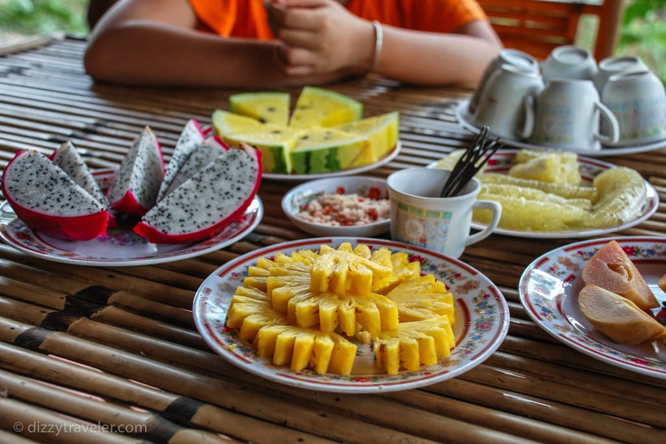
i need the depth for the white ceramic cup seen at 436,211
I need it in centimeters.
79.1 centimeters
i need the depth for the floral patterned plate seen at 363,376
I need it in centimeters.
64.5 centimeters
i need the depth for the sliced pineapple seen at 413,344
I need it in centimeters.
64.3 centimeters
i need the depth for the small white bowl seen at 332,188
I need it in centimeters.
95.1 centimeters
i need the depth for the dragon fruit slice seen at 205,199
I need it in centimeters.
83.4 centimeters
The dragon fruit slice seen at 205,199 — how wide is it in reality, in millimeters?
52 millimeters
